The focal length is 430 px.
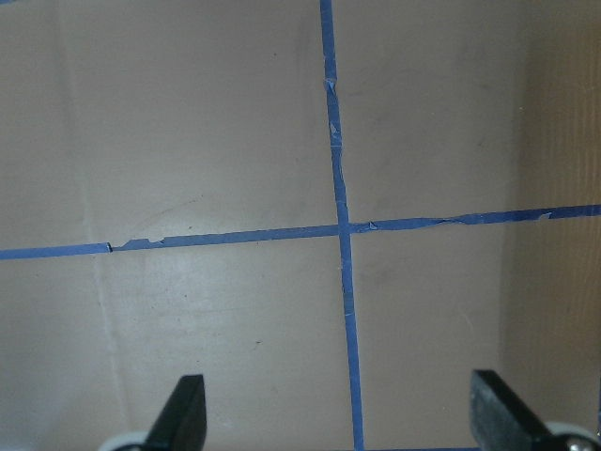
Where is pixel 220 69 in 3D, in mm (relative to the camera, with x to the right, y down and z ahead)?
(-76, -134, 382)

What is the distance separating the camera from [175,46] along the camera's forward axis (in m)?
0.38

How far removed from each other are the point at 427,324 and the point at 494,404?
0.29 metres

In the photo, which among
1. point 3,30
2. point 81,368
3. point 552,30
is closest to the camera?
point 552,30

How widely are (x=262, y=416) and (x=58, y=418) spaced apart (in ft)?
0.74

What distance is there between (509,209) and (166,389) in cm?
37.9

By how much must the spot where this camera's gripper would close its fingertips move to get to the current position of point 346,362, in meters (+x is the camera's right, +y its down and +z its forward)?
(0.029, 0.077, 0.266)

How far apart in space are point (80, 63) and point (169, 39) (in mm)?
87

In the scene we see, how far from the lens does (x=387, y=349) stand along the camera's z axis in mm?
419

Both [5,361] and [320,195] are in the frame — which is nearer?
[320,195]

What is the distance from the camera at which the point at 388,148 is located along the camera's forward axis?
38.2cm

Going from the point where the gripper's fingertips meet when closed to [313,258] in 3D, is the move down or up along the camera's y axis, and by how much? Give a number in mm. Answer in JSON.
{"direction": "up", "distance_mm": 26}

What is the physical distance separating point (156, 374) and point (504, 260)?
14.19 inches

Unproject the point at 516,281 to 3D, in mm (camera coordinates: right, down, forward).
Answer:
(192, 54, 394)

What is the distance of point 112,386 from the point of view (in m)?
0.46

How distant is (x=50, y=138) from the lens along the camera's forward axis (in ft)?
1.34

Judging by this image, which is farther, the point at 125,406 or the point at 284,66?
the point at 125,406

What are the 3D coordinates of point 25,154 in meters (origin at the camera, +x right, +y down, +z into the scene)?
(-0.269, -0.065, 0.414)

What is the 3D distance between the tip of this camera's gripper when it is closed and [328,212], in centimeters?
24.8

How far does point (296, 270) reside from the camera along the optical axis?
41.2 cm

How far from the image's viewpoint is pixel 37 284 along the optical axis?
1.446 feet

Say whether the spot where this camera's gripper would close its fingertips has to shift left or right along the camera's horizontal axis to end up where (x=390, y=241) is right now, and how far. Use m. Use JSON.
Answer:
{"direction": "right", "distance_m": 0.066}

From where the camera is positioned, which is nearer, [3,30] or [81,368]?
[3,30]

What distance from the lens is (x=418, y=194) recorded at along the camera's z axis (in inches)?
15.24

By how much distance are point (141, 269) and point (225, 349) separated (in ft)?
0.38

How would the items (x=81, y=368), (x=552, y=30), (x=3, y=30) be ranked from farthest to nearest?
(x=81, y=368)
(x=3, y=30)
(x=552, y=30)

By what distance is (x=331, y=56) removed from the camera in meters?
0.37
